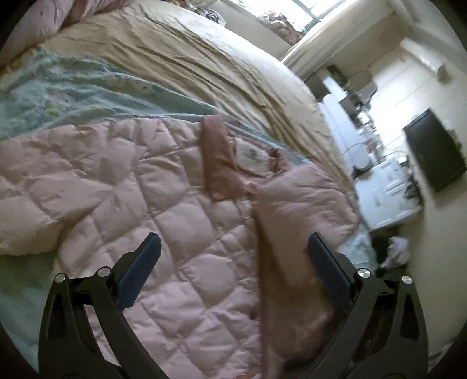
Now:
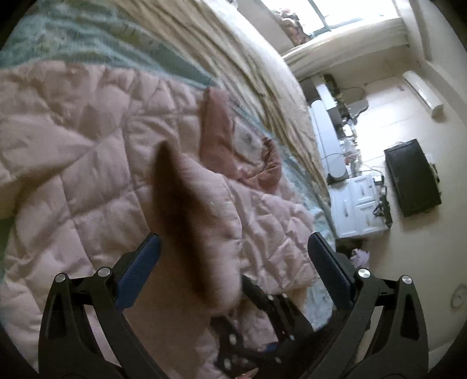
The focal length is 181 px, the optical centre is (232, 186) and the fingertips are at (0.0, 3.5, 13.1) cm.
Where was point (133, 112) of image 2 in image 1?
[140, 156]
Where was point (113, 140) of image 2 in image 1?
[129, 182]
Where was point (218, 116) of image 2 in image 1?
[216, 141]
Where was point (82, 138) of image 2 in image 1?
[103, 185]
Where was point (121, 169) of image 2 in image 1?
[139, 204]
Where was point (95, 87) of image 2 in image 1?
[104, 142]
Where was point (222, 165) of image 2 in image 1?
[228, 184]
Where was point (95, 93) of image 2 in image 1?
[105, 147]
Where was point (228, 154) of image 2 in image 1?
[233, 172]
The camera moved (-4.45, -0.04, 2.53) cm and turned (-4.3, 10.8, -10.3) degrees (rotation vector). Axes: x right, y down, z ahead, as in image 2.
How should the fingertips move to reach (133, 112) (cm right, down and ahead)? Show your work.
In image 1: (140, 156)
Lens distortion: too large to triangulate
Depth by eye ≈ 16.6 cm
Right of the camera ≈ -11.0 cm
Down from the camera ≈ -8.2 cm
From the fingertips = (right, down, depth) − fingertips = (-11.0, -8.2, 16.6) − (0.0, 3.5, 13.1) = (-11.0, -11.7, 3.5) cm
Would the fingertips close on that exact spot? no
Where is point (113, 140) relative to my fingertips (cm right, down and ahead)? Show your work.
In image 1: (129, 182)
Lens distortion: too large to triangulate
Depth by eye ≈ 14.5 cm
Right of the camera ≈ -11.7 cm
Down from the camera ≈ -4.5 cm
From the fingertips = (right, down, depth) − fingertips = (-11.7, -4.5, 14.5) − (0.0, 3.5, 13.1) = (-11.7, -8.0, 1.4) cm
Would the fingertips close on that exact spot? no
